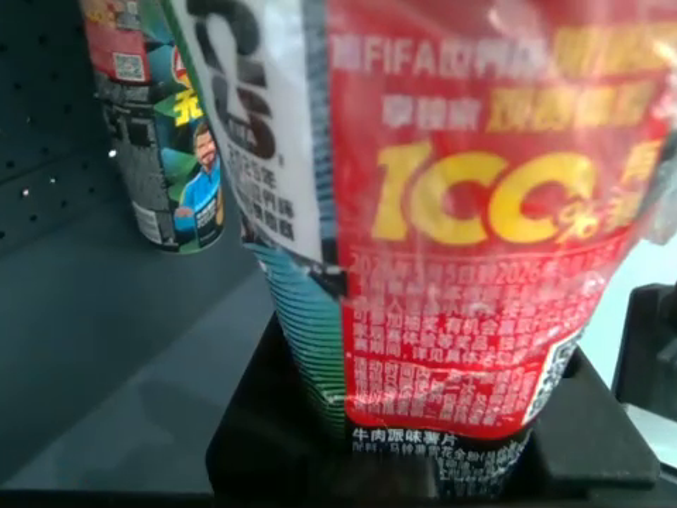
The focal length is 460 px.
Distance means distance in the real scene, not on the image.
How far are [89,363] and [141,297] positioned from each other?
60 millimetres

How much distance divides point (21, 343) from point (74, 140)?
6.16 inches

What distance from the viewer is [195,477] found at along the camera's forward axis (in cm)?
26.0

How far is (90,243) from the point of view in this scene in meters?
0.38

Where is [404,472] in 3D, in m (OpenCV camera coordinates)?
(0.010, 0.032, 0.066)

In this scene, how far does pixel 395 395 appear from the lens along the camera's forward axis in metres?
0.06

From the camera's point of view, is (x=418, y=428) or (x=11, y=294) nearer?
(x=418, y=428)

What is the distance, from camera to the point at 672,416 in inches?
16.69

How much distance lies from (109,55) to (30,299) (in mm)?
178

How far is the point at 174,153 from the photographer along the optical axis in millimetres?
319

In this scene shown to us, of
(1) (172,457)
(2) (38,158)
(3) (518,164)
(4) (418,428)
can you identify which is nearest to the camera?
(3) (518,164)

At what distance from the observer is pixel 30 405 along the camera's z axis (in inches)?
10.96

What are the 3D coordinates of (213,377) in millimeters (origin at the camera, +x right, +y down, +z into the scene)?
(-82, 82, 308)

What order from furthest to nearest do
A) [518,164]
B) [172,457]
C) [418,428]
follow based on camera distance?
[172,457] → [418,428] → [518,164]

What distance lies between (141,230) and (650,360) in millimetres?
524

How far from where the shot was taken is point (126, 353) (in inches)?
12.27

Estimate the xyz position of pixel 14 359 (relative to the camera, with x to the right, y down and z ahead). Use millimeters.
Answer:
(-203, 66, 298)

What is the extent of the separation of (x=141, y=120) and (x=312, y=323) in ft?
0.92

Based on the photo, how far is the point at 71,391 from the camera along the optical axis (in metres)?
0.29

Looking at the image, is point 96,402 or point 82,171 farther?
point 82,171

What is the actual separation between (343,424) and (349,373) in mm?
11

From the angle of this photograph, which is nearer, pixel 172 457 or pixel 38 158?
pixel 172 457

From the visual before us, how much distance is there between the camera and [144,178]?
1.090ft
